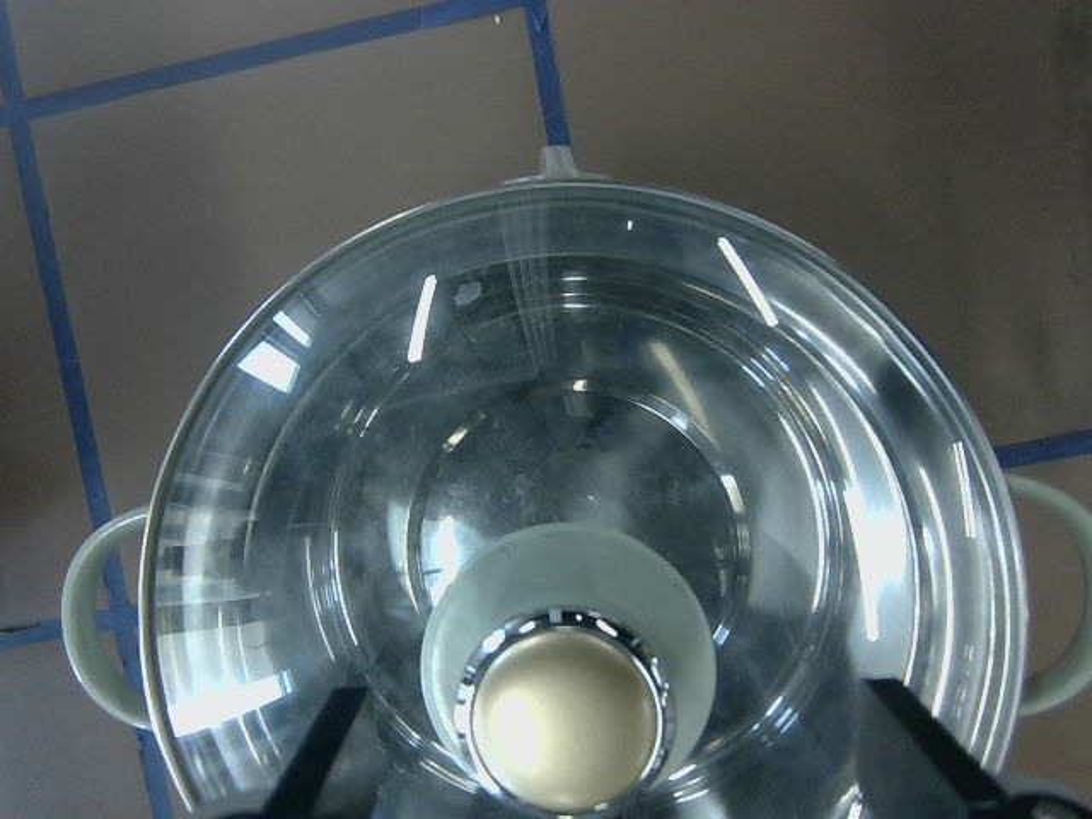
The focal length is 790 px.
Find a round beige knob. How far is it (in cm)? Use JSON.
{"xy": [567, 720], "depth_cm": 15.5}
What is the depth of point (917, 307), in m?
0.336
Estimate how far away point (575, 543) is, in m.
0.177
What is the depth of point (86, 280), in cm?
35.8
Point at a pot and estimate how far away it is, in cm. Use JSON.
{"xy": [574, 468], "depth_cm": 29.8}
